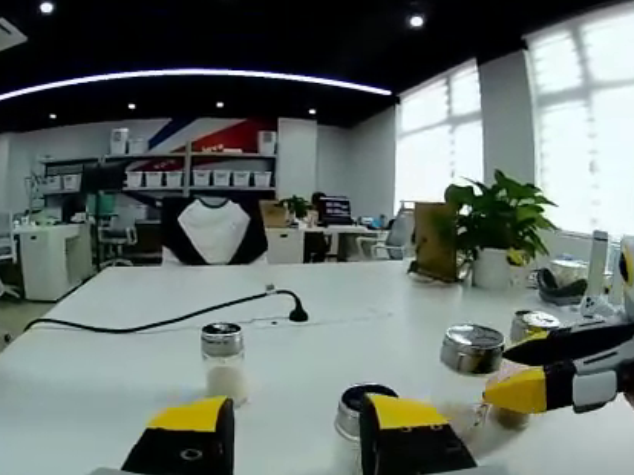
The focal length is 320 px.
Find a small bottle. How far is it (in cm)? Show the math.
Location: (222, 343)
Edge pixels: (205, 366), (244, 363)
Span in the image = √((244 − 205)² + (366 − 363)²) = 39 px
Actual span ≈ 4.0 cm
Distance = focal length × actual span / span in the image = 320 × 4.0 / 39 = 32.8 cm
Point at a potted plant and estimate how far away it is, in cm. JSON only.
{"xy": [501, 218], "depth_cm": 79.3}
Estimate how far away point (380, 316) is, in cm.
64.3
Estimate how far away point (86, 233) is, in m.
3.419
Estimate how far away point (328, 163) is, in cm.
555.2
